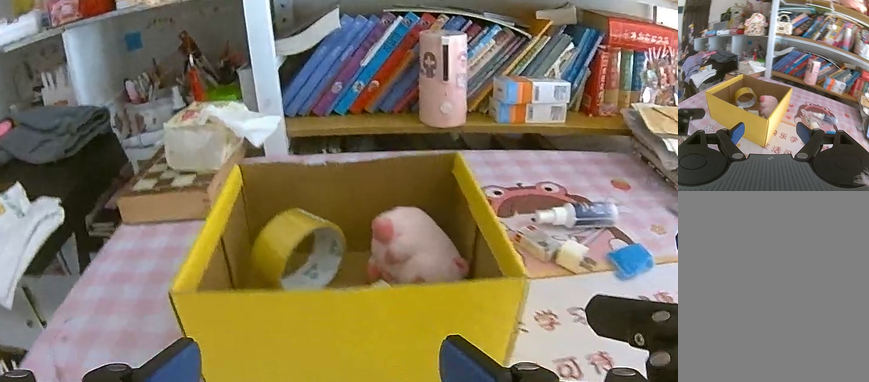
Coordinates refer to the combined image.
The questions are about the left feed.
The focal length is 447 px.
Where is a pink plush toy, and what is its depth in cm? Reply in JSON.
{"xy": [413, 254], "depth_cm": 40.5}
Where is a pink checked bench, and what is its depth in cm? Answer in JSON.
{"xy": [111, 296], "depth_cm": 48.0}
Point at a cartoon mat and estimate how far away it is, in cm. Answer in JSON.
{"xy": [638, 194], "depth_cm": 58.2}
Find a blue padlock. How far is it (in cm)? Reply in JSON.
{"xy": [630, 261], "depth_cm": 43.2}
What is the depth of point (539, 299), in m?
0.419
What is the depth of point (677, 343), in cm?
10.8
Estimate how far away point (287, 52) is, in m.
0.729
